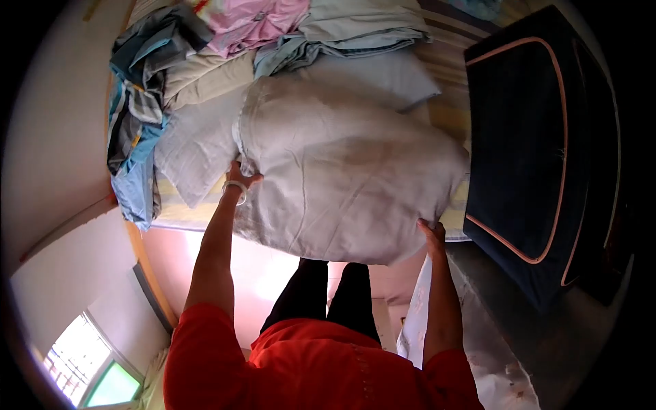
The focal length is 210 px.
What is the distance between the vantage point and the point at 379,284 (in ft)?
3.93

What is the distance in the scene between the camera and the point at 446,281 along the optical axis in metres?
0.38

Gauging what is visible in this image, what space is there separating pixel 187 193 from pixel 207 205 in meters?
0.09

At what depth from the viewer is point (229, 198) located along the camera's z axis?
1.399ft

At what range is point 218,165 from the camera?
1.732 feet

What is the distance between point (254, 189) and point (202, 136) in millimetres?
218

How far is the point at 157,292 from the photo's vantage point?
1352 millimetres

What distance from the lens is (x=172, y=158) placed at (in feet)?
1.72

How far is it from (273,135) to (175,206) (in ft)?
1.69

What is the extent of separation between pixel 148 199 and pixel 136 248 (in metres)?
1.40

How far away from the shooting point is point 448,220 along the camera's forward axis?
568 millimetres

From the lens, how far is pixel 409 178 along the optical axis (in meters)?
0.48

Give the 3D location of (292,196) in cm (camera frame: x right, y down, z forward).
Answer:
(-7.2, -0.9, 53.6)

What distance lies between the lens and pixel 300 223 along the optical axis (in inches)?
21.94

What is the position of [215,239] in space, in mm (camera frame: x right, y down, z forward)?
(-186, 69, 332)

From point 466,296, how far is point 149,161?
46.54 inches

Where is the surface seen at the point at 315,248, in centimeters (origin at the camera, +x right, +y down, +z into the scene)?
(-1.4, 13.6, 58.5)

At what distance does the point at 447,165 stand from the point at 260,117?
1.491ft
